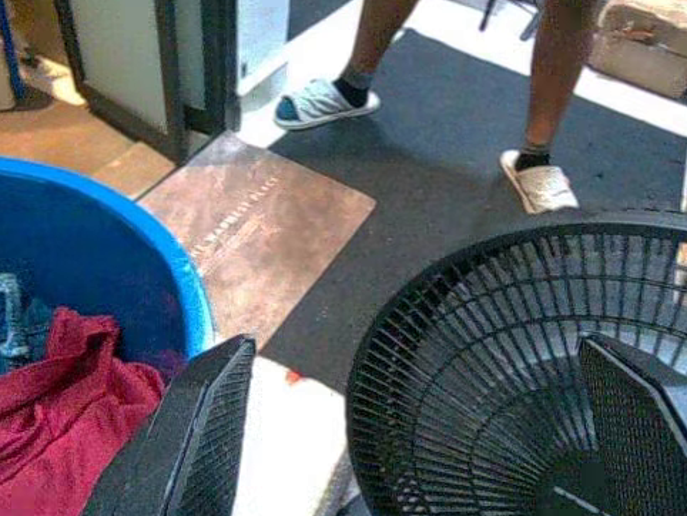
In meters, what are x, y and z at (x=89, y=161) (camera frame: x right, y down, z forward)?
(-0.506, -0.190, 1.175)

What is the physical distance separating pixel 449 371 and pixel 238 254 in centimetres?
74.6

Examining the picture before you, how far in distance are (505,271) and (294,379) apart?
1.345 ft

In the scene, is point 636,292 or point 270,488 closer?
point 636,292

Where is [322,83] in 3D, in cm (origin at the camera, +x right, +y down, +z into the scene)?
(-4.7, -39.7, 134.6)

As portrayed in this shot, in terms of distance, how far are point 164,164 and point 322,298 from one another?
0.443 meters

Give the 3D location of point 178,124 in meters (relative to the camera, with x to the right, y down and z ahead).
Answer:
(-0.315, -0.254, 1.131)

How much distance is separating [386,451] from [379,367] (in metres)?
0.069

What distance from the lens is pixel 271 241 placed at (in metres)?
1.075

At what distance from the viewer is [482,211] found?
1.228 m

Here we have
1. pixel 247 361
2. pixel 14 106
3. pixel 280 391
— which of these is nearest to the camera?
pixel 247 361

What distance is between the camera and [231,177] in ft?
3.846

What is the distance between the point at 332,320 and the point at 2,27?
899 millimetres

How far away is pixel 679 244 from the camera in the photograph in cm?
24.7

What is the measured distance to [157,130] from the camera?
1171mm

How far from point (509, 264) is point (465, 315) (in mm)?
46

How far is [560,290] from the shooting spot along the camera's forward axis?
28.6 centimetres

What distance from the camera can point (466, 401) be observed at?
34.7 cm

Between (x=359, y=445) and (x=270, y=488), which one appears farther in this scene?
(x=270, y=488)

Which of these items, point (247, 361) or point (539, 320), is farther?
point (539, 320)

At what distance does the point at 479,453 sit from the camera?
0.356 m

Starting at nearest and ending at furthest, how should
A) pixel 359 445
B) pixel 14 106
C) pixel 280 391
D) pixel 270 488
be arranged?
pixel 359 445, pixel 270 488, pixel 280 391, pixel 14 106

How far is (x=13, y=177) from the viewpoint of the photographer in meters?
0.367
